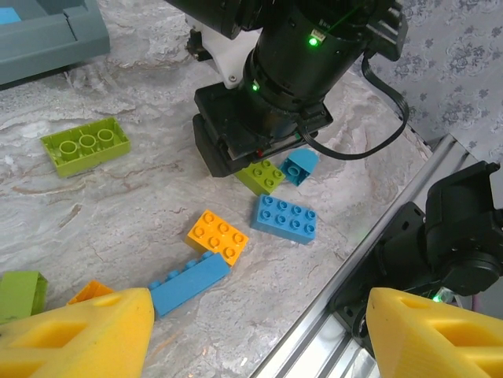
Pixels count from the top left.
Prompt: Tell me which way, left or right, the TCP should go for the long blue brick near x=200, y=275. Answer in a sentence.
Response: To line up with the long blue brick near x=200, y=275, the gripper must shift left.

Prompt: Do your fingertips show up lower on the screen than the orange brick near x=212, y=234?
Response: Yes.

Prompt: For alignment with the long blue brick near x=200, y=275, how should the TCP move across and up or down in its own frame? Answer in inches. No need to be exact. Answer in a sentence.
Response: It's 2 in left and 4 in down in the gripper's frame.

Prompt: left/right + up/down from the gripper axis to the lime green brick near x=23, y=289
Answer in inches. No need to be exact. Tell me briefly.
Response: Shift 6 in left and 3 in down.

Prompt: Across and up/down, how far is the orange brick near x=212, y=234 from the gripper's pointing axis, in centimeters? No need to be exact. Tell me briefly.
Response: The gripper should go 4 cm left and 8 cm down.

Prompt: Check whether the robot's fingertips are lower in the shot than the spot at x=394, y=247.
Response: Yes.

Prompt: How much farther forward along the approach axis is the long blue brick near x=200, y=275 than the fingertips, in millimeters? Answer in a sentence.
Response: Moving straight along its axis, the tool tip reaches the level of the long blue brick near x=200, y=275 after 119 mm.

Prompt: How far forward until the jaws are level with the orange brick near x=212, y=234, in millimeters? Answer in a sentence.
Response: Moving straight along its axis, the tool tip reaches the level of the orange brick near x=212, y=234 after 160 mm.

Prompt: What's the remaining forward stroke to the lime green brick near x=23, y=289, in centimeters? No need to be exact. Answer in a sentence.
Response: Only counting the approach direction, the lime green brick near x=23, y=289 is forward of the fingertip plane by 8 cm.

